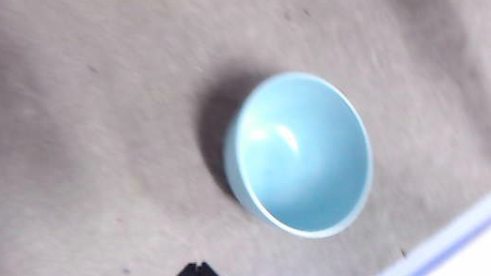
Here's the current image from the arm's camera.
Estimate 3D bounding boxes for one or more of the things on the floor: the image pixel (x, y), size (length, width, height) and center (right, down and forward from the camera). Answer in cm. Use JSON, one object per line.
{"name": "light blue bowl", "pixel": [297, 153], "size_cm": [11.9, 11.6, 5.6], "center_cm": [3.0, 1.7, 33.9]}

